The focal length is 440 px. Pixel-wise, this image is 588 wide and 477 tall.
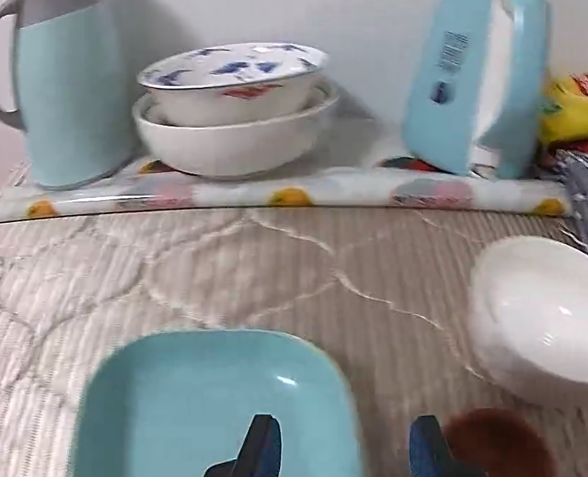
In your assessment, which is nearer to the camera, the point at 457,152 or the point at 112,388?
the point at 112,388

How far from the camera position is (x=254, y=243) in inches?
14.09

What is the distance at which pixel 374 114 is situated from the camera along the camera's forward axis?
0.54 meters

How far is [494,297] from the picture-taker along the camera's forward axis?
0.27 metres

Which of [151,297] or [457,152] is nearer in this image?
[151,297]

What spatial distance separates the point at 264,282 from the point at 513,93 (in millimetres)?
245

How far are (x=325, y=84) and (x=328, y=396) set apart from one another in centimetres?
32.7

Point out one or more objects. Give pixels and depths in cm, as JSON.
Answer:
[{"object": "thermos jug", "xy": [65, 78], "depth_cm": 36.7}, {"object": "teal square plate", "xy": [208, 434], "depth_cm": 22.2}, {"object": "striped quilt", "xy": [65, 285], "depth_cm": 32.9}]

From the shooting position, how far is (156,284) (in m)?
0.33

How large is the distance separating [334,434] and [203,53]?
0.42 metres

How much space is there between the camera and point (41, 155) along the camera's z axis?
0.41 m

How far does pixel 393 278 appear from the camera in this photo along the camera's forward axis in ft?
1.07

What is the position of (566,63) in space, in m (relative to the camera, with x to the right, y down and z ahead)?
(0.350, -0.255, 0.476)

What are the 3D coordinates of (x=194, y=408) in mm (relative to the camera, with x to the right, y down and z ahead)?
(-58, 94, 232)

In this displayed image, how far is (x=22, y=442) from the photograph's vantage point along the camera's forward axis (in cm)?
22.6

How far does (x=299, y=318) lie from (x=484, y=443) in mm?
149

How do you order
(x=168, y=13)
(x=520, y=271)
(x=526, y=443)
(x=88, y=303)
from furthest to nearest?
(x=168, y=13), (x=88, y=303), (x=520, y=271), (x=526, y=443)

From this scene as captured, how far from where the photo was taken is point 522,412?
23.7cm
